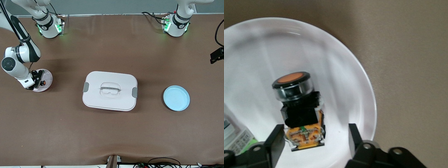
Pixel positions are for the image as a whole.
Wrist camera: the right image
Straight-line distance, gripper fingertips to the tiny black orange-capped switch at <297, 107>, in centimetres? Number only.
4.1
